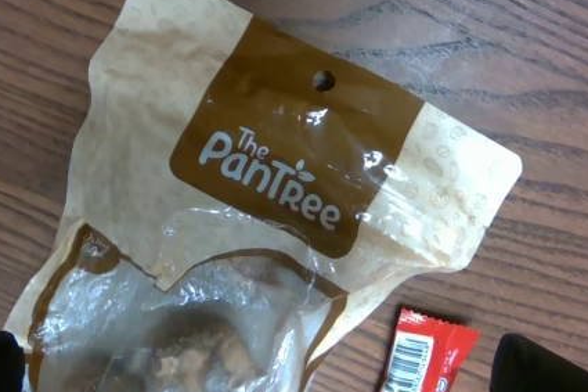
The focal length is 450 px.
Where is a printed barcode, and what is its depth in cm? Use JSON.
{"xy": [411, 351], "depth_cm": 18.9}
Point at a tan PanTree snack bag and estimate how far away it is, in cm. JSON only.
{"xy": [280, 186], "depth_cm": 15.4}
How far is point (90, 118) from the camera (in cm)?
17.0
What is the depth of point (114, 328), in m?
0.18
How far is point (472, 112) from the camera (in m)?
0.17
